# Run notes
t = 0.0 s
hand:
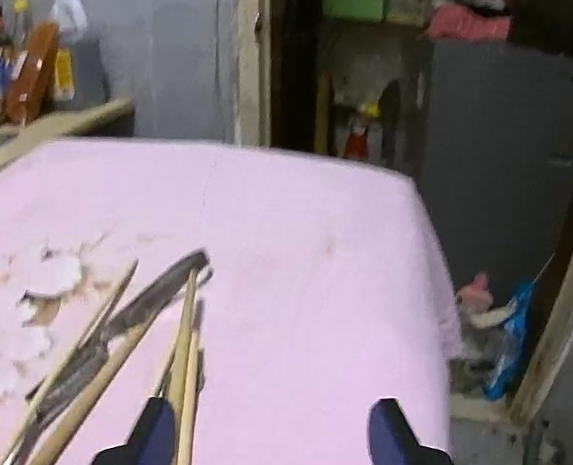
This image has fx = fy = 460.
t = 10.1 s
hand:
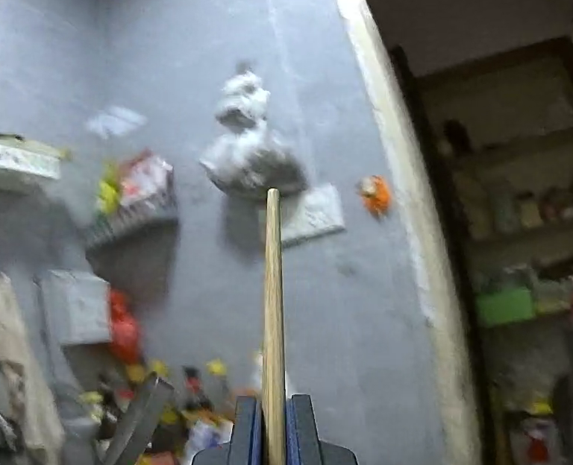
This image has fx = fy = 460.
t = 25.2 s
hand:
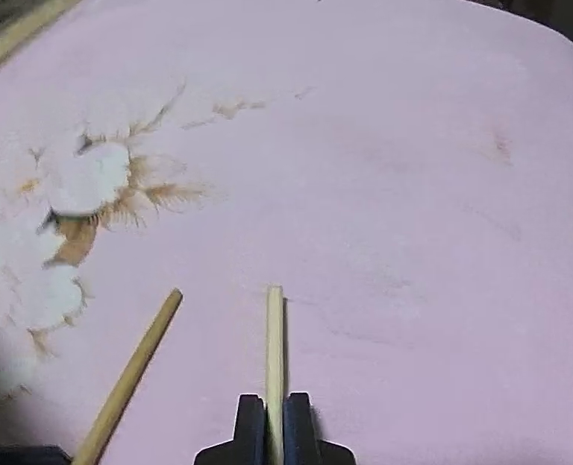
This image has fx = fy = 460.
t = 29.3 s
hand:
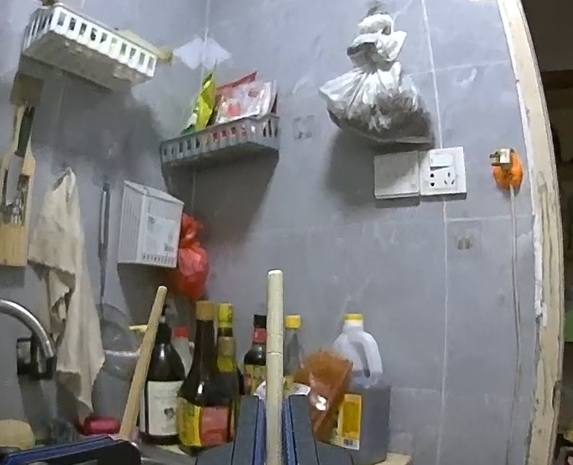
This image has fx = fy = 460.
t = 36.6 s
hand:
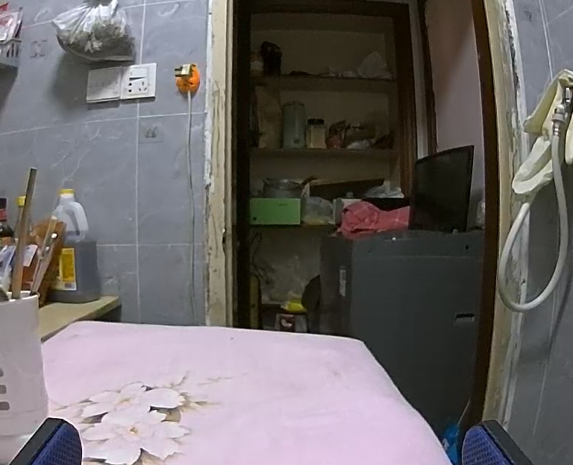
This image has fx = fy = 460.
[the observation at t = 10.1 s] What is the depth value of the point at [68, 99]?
45.3 inches

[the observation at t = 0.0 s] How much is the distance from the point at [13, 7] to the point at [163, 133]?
18.3 inches

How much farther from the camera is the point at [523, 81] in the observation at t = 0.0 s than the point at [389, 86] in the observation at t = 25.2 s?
30.0 inches

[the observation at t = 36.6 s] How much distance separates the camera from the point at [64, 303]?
35.4 inches

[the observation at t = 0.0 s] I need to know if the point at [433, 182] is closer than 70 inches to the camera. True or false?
true

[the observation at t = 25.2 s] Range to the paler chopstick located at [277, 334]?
5.6 inches

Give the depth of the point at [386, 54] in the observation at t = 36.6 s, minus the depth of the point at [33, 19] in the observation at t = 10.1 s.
47.7 inches

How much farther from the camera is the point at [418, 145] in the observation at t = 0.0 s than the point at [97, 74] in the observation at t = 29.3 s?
16.3 inches

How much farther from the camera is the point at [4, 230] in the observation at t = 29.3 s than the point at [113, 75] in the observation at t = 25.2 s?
14.8 inches

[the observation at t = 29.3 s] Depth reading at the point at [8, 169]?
26.4 inches

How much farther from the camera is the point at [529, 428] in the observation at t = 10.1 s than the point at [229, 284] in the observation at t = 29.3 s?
20.6 inches

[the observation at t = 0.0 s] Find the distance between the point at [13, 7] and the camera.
30.4 inches

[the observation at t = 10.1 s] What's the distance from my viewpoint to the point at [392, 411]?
31.1 inches

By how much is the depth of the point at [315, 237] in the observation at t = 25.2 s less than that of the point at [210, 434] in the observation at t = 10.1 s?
24.5 inches

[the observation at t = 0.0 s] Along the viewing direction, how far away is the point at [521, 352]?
41.9 inches

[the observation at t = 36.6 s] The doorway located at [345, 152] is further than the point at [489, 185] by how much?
45.4 inches

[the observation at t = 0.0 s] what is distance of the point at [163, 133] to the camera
34.1 inches

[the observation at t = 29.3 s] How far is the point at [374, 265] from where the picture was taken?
32.4 inches

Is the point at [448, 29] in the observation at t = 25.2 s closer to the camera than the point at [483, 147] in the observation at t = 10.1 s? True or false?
true

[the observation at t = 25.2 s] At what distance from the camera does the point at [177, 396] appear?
5.3 inches

